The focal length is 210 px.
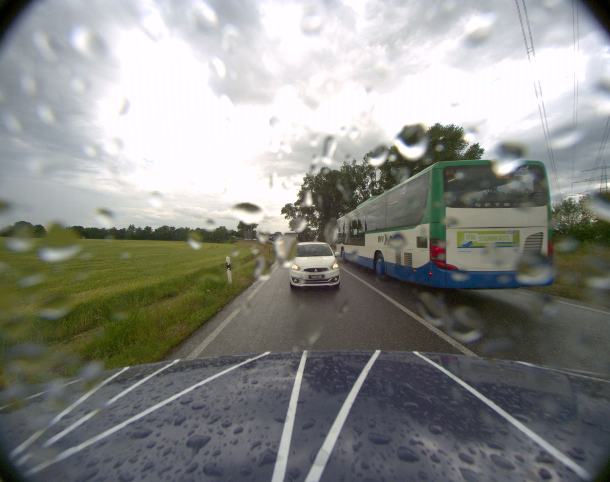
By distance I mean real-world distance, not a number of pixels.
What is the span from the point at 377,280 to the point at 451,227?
5.16 meters

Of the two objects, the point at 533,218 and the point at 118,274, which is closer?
the point at 533,218

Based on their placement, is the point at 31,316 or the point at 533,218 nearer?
the point at 533,218

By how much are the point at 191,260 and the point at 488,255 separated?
26.0 meters

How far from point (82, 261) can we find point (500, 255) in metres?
31.1

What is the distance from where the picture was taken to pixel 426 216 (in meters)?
5.29

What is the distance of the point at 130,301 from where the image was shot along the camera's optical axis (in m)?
7.60

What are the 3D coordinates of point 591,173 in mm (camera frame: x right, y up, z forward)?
(4157, 1021, 3126)

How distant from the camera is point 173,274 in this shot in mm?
13634

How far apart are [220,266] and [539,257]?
1775 cm

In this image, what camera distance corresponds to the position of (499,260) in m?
3.12

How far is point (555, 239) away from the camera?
3112 millimetres

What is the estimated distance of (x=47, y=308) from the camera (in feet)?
22.3

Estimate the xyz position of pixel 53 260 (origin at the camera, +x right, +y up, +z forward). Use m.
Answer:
(-25.60, -1.75, 21.72)

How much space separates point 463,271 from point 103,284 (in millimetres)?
14643

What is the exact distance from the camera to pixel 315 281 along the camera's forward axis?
20.2 ft

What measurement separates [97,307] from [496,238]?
994cm

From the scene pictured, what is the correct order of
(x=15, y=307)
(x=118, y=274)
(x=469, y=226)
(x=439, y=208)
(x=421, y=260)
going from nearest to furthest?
(x=469, y=226), (x=439, y=208), (x=421, y=260), (x=15, y=307), (x=118, y=274)

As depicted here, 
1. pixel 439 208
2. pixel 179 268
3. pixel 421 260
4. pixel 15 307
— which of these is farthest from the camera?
pixel 179 268

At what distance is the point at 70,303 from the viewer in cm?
728

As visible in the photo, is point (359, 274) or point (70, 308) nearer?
point (70, 308)

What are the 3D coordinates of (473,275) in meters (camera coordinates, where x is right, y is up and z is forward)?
(2.63, -0.50, 3.37)

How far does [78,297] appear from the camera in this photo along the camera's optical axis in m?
7.95
